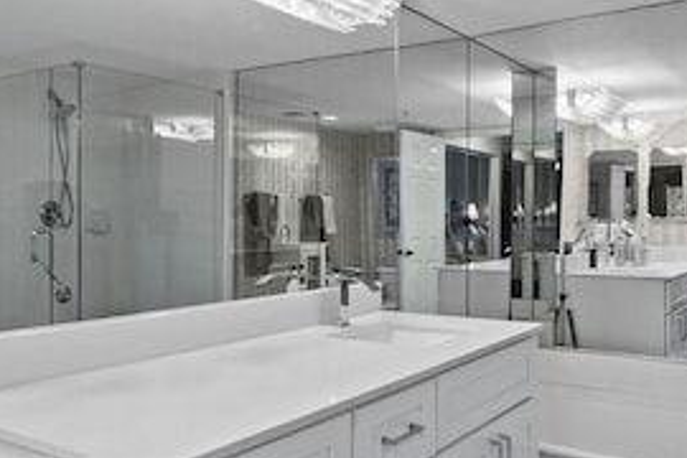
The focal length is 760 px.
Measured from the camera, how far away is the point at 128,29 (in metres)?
1.72

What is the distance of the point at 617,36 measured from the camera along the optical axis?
3610mm

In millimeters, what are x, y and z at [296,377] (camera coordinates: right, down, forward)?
(-111, 327, 1664)

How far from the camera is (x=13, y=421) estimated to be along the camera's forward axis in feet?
3.93

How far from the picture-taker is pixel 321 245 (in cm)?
252

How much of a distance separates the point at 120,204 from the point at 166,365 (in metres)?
0.42

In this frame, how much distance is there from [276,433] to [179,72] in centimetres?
99

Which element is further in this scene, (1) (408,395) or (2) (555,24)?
(2) (555,24)

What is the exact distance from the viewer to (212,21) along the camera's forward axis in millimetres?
2048

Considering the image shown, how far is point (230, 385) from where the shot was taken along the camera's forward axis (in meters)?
1.58

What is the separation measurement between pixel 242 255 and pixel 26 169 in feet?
2.87

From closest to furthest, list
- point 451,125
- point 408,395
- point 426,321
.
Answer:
1. point 408,395
2. point 426,321
3. point 451,125

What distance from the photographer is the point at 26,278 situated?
4.63 ft

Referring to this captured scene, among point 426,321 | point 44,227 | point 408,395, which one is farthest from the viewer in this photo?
point 426,321

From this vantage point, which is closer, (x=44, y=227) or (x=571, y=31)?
(x=44, y=227)

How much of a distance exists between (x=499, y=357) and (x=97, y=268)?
48.1 inches

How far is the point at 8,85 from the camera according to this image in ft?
4.34

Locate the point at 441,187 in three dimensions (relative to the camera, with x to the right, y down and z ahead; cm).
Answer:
(39, -17, 338)

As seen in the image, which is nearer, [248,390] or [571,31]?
[248,390]

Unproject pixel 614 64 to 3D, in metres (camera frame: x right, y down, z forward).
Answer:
(1.15, -0.72, 3.69)

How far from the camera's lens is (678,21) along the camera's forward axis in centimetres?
349

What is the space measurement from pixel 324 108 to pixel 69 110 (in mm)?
1151

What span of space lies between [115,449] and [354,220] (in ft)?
5.45
